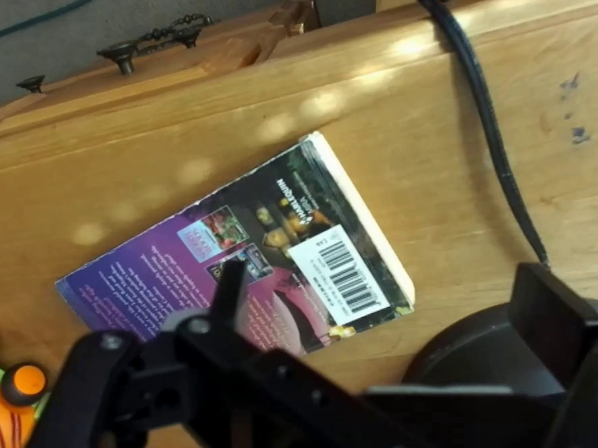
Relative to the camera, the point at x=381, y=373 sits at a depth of 12.7 in.
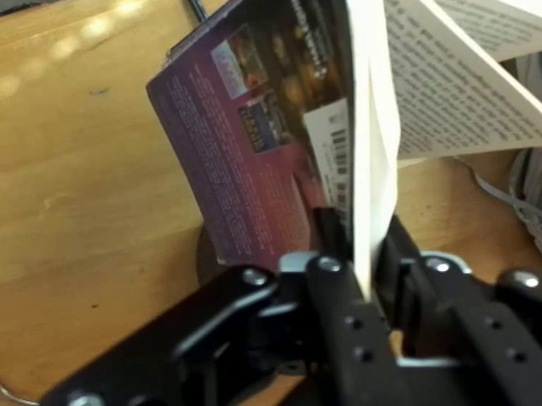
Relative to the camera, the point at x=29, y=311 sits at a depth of 17.6 in.
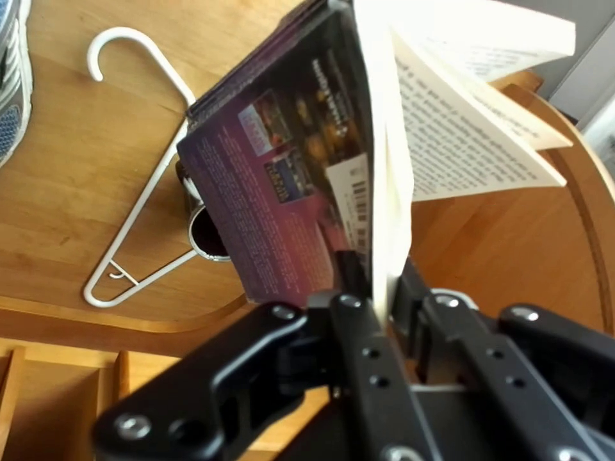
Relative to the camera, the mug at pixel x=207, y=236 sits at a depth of 17.1 in.
